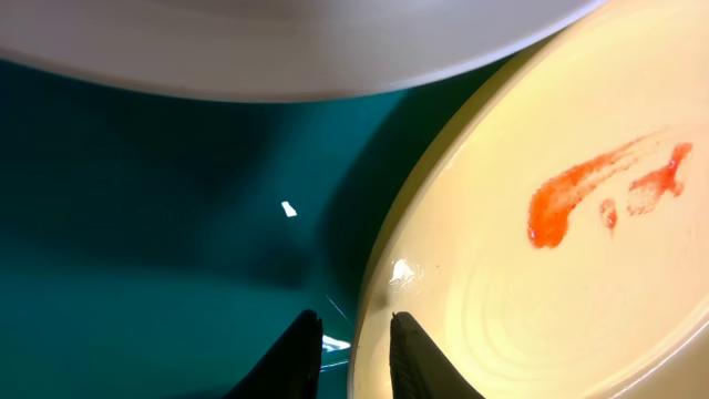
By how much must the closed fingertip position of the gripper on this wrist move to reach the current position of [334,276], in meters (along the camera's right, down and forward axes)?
(-0.006, -0.011, 0.012)

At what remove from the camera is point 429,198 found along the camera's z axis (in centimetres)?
9.5

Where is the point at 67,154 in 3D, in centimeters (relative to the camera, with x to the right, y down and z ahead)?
(-5.9, -0.9, 7.2)

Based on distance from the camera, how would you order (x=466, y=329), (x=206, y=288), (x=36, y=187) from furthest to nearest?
(x=466, y=329)
(x=206, y=288)
(x=36, y=187)

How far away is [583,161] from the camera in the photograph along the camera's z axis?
0.361 feet

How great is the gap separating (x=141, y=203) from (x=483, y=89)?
0.284 ft

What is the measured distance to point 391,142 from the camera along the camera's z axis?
0.299 ft

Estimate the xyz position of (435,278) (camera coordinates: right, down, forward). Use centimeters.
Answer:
(2.4, 2.4, 10.8)

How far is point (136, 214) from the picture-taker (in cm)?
8.3

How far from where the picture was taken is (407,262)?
0.329ft

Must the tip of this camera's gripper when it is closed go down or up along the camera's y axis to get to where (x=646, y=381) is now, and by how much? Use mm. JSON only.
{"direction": "down", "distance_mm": 56}

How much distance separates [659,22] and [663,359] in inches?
6.54

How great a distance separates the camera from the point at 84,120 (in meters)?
0.070

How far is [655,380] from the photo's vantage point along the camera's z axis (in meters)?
0.175

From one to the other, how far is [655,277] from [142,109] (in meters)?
0.196

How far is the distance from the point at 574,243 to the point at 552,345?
0.169 ft

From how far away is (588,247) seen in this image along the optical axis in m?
0.130

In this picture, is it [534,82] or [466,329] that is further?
[466,329]

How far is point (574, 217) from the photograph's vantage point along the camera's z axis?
0.395 feet

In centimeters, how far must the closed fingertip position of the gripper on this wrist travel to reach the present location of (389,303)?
1.4

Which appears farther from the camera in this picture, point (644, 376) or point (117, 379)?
point (644, 376)

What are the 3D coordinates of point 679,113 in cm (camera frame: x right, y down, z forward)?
(10.2, -2.7, 11.3)

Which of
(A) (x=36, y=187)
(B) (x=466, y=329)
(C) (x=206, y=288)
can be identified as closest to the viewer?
(A) (x=36, y=187)

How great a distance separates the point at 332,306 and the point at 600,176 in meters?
0.096

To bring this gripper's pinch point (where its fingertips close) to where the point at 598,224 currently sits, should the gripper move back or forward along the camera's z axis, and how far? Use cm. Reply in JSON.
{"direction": "forward", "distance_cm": 3.1}

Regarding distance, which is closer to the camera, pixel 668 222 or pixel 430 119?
pixel 430 119
